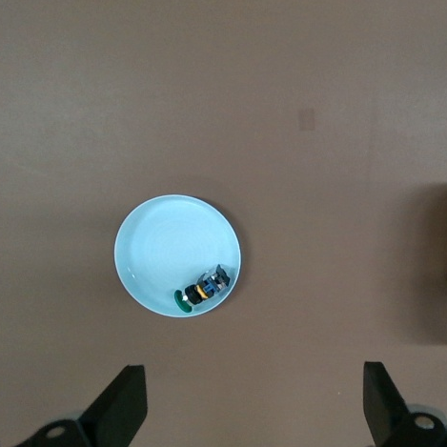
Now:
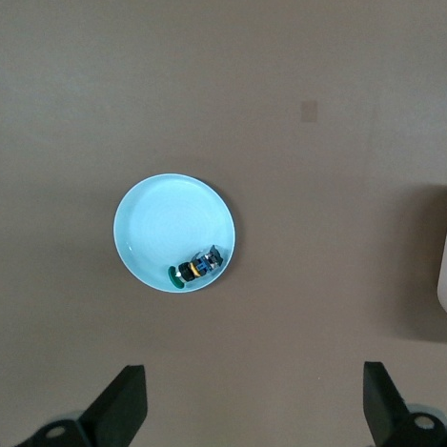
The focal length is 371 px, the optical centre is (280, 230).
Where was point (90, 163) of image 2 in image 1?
[85, 190]
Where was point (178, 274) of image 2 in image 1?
[185, 298]
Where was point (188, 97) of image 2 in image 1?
[181, 115]
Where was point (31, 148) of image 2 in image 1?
[24, 180]
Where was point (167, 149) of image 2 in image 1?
[163, 169]
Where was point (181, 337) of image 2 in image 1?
[193, 362]
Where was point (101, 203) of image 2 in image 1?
[100, 231]
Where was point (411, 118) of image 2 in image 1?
[411, 118]
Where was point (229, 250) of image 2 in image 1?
[235, 268]
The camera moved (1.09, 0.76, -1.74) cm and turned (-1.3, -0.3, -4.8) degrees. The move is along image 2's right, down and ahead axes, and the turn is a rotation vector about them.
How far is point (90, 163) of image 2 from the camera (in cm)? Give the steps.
In image 1: (85, 190)
Lens distortion: small
Corrected for the turn = (85, 190) rotated by (1.3, 0.3, 4.8) degrees = (91, 165)
Parallax in y = 165 - 163 = 2 px, too small to triangulate
Depth ≈ 56.1 cm
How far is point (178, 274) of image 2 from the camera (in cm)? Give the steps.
In image 1: (185, 298)
Lens distortion: small
Corrected for the turn = (185, 298) rotated by (1.3, 0.3, 4.8) degrees = (182, 281)
Parallax in y = 281 - 274 = 7 px, too small to triangulate
Depth ≈ 56.1 cm
